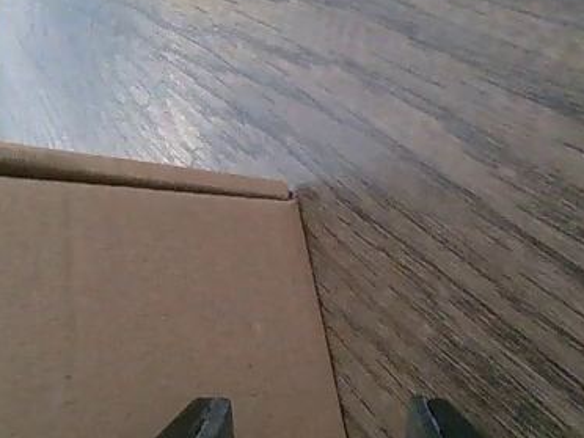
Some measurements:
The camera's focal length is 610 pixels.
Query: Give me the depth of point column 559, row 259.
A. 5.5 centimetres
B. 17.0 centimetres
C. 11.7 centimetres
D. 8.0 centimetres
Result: D
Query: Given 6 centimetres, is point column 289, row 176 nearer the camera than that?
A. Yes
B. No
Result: B
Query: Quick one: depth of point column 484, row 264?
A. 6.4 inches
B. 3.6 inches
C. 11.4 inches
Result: B
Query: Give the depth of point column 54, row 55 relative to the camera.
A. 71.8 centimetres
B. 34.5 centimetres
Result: B
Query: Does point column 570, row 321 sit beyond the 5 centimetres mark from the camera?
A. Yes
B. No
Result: A
